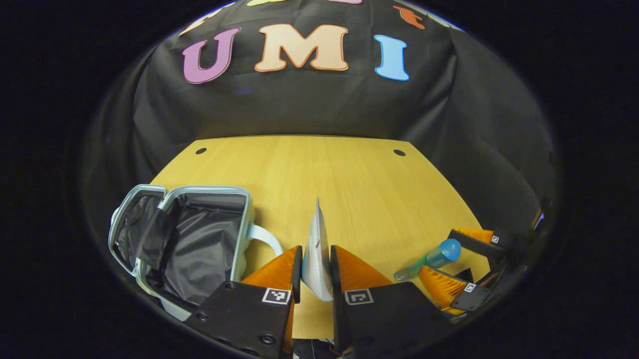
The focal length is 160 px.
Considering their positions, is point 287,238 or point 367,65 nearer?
point 287,238

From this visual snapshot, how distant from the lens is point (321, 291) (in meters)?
0.07

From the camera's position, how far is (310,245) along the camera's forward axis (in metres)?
0.11

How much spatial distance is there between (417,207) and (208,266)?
1.651 ft

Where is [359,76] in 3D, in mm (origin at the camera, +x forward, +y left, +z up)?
(467, -150, 461)

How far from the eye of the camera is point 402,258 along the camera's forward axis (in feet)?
0.84

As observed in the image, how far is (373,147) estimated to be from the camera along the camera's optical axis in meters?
0.61

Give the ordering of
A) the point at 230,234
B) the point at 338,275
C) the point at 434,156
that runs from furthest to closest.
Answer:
the point at 434,156
the point at 230,234
the point at 338,275

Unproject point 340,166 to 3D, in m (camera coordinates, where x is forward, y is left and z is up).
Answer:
(0.484, -0.063, 0.057)

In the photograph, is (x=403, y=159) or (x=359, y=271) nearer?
(x=359, y=271)

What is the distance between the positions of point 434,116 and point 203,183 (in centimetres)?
95.7

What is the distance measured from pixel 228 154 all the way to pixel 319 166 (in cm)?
35.2

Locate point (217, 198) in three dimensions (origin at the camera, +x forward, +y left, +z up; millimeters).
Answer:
(280, 211, -36)

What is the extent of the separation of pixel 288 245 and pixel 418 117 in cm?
76.8

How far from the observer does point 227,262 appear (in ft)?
0.71

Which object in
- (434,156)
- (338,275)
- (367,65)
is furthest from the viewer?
(434,156)

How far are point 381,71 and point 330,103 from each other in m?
0.27

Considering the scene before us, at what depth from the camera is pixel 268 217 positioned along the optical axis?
321 mm

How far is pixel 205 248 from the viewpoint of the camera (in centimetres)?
22.8

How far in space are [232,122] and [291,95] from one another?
0.936 ft

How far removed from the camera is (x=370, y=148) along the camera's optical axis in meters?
0.60

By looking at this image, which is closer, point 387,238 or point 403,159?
point 387,238

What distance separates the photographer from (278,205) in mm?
351
